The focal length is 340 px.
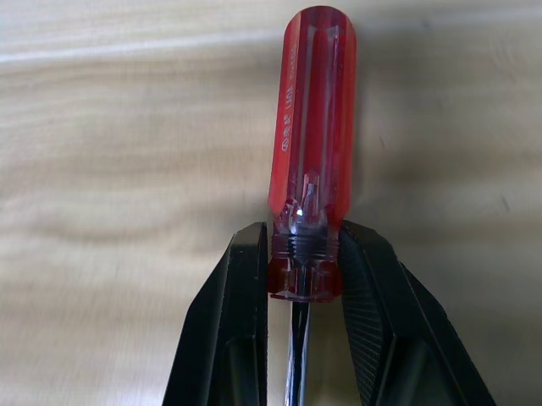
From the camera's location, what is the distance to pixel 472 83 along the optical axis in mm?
112

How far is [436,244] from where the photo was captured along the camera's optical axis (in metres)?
0.100

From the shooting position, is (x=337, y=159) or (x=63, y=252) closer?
(x=337, y=159)

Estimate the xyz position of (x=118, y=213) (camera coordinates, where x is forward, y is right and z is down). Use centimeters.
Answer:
(11.8, -5.5, 0.4)

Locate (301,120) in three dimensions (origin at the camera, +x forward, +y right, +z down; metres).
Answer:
(0.093, 0.008, -0.023)

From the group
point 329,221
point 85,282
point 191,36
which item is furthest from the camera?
point 191,36

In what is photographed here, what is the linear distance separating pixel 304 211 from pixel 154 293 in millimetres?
58

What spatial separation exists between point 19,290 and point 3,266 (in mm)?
12

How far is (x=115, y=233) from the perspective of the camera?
0.116 m

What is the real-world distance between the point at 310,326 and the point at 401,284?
0.110 feet

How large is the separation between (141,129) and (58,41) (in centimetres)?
6.3

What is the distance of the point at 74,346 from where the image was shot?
0.349 ft

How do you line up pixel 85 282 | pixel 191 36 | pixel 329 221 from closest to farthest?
pixel 329 221, pixel 85 282, pixel 191 36

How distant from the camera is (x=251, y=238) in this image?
0.086 m

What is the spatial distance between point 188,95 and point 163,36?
31mm

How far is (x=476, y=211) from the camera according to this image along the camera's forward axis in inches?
3.96

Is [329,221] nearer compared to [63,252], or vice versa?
[329,221]

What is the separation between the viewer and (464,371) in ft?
0.183

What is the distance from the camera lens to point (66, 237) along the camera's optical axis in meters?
0.117

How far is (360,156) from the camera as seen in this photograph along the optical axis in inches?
4.29

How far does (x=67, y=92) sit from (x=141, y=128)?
1.56 inches

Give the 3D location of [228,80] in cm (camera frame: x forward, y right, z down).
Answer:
(12.6, -1.6, -4.6)

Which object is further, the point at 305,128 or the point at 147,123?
the point at 147,123
